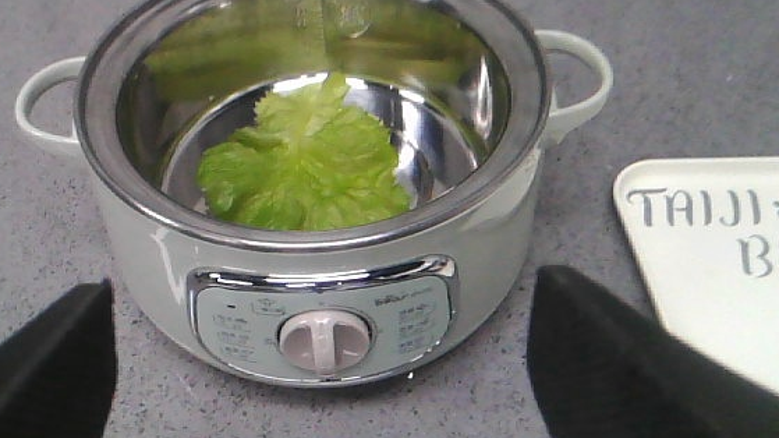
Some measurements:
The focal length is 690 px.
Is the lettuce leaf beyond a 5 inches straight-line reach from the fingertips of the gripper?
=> yes
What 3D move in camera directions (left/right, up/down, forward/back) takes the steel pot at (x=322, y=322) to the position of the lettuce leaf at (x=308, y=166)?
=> left 0.3 inches, up 2.4 inches, forward 4.3 inches
